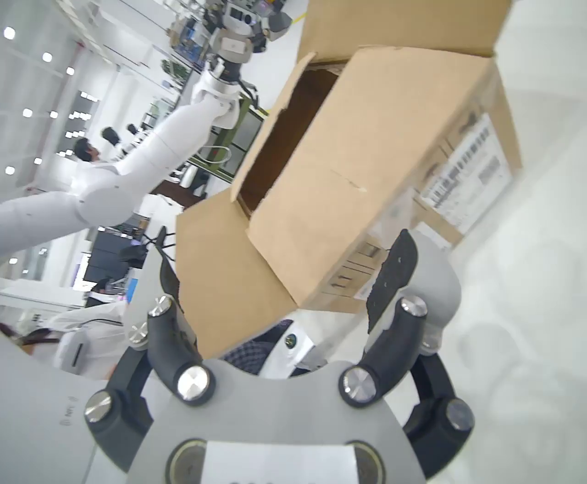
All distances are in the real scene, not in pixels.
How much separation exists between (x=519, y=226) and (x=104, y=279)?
559.8 centimetres

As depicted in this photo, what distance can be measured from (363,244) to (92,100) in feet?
23.917

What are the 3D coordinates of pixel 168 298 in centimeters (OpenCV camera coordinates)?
(-4.4, 2.5, 8.3)

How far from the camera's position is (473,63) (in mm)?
132

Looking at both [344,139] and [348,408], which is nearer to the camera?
[348,408]

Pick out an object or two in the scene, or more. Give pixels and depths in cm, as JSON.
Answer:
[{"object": "box", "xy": [367, 160], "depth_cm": 17.9}]

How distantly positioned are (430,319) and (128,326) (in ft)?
0.370

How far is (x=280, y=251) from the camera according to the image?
0.234m

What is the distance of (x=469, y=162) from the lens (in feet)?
0.564

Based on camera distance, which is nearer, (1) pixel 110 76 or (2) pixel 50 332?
(2) pixel 50 332

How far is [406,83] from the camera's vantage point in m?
0.168

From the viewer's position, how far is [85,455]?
0.216 m

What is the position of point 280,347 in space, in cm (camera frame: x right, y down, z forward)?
(-1.3, 38.0, 72.7)

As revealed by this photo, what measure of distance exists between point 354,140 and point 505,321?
232 mm

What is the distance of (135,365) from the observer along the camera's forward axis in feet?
0.237

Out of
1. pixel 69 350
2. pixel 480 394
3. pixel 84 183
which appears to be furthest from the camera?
pixel 69 350

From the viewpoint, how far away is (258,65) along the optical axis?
3304 mm

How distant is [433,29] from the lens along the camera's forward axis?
0.520 feet
